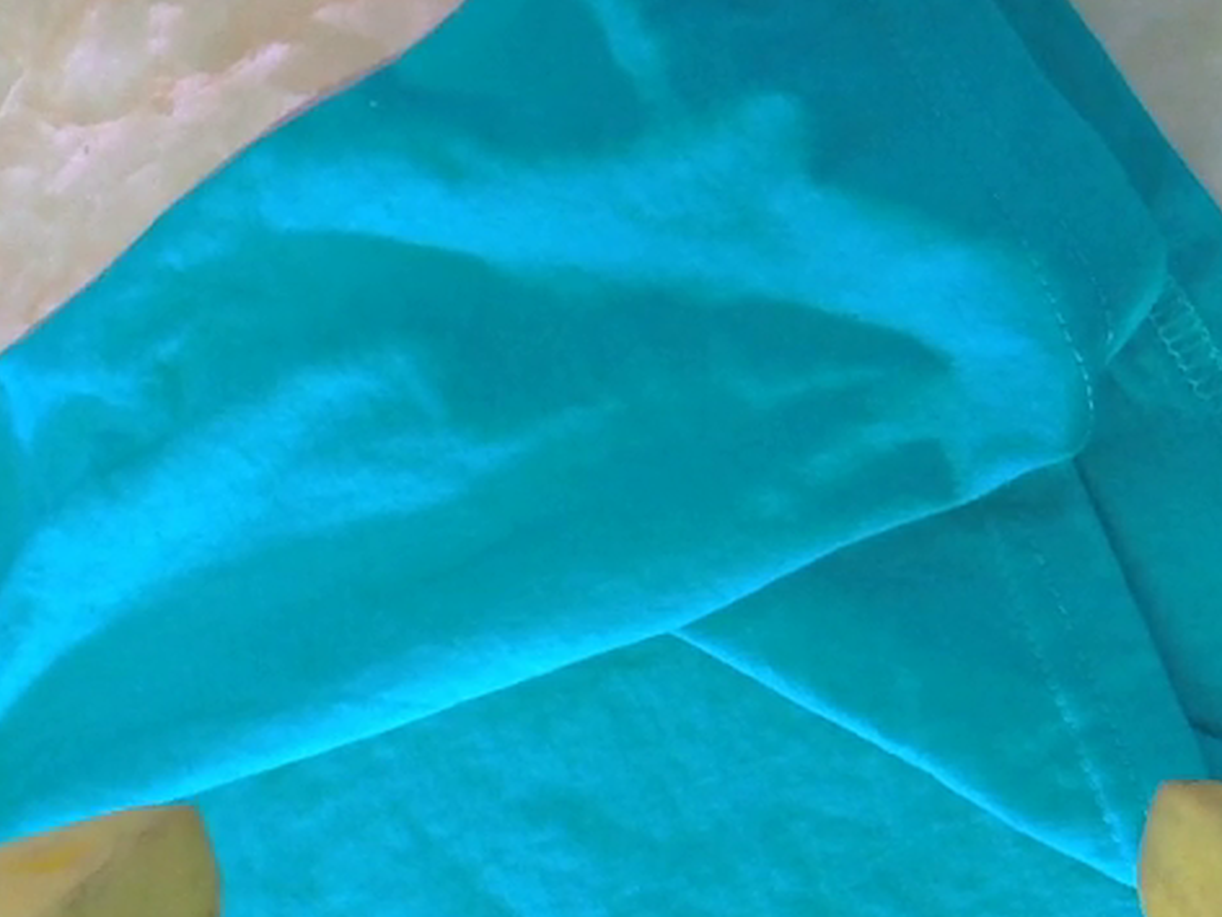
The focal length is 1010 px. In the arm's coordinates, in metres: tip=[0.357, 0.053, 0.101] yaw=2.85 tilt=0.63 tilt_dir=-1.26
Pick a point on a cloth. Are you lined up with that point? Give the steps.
Cloth: at (677, 501)
Where the gripper would land if it went straight down: (861, 700)
Gap right in the image ~ -0.031 m
Gap up in the image ~ 0.034 m
Image right, in the arm's axes = (cos(yaw), sin(yaw)) = (cos(2.85), sin(2.85)) = (-0.958, 0.287)
Image up, in the arm's axes = (-sin(yaw), cos(yaw)) = (-0.287, -0.958)
Move = gap right * image right + gap up * image up = -0.031 * (-0.958, 0.287) + 0.034 * (-0.287, -0.958) = (0.020, -0.041) m
Goal = tip + move = (0.357, 0.053) + (0.020, -0.041) = (0.377, 0.012) m
Length of the move = sqrt(0.020**2 + (-0.041)**2) = 0.046 m
Lined up (within 0.02 m)? 0.046 >= 0.02, so no
